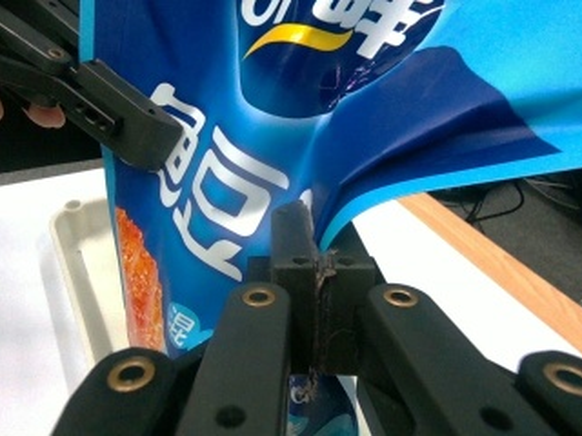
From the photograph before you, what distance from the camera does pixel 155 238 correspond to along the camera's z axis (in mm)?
141

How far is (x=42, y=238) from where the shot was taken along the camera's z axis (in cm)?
36.1

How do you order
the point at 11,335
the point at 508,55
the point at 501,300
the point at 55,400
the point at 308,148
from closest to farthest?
the point at 508,55 → the point at 308,148 → the point at 55,400 → the point at 11,335 → the point at 501,300

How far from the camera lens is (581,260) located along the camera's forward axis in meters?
1.47

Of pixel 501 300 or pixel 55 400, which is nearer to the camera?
pixel 55 400

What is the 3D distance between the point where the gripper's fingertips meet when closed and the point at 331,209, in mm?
22

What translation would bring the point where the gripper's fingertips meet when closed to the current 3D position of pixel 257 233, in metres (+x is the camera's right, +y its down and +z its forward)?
(-0.012, -0.002, 0.007)

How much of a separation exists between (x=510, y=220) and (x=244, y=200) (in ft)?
5.65

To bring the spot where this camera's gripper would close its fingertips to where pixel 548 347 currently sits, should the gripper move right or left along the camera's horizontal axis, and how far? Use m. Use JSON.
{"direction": "right", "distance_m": 0.219}

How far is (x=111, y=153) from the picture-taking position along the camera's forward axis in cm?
14.2

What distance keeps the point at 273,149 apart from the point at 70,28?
0.11 m

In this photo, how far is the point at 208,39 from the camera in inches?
4.18

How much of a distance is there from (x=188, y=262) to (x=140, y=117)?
0.05 meters

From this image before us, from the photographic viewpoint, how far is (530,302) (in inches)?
16.50

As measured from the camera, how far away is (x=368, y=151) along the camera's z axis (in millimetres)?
90

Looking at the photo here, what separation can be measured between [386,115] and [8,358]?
0.32 metres

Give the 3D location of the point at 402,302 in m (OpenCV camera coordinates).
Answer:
(0.019, 0.015, 0.070)

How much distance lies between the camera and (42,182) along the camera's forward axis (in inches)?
16.67

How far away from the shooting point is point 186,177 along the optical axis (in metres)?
0.13

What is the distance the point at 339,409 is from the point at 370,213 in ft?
1.27

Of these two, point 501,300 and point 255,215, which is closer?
point 255,215

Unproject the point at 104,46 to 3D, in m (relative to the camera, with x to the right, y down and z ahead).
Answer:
(-0.065, -0.060, 0.133)

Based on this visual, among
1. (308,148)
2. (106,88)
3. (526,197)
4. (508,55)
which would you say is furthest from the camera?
(526,197)

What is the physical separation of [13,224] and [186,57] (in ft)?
1.18

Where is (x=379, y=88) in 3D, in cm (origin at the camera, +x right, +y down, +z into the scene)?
(2.0, -2.9, 9.0)

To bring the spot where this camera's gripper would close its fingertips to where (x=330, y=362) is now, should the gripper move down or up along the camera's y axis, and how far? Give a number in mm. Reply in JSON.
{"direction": "down", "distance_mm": 24}

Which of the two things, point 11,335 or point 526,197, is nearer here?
point 11,335
